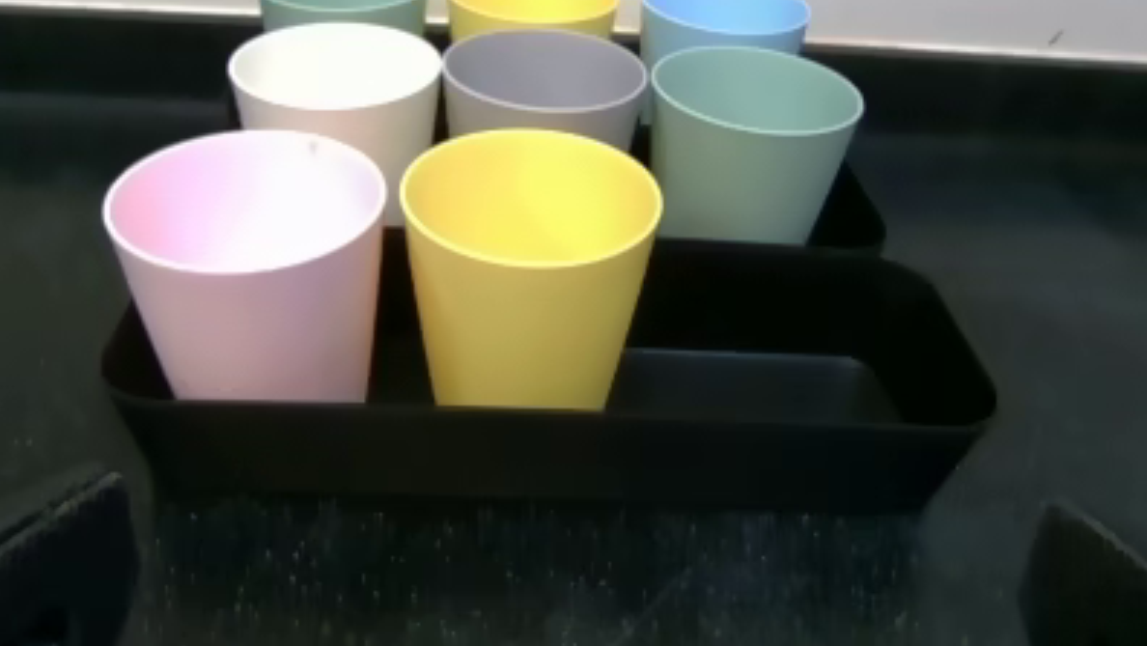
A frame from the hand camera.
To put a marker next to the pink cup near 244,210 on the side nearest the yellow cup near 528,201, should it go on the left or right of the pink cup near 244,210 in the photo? Right
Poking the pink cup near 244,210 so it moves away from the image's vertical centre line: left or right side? Right
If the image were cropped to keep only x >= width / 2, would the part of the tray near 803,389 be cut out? No
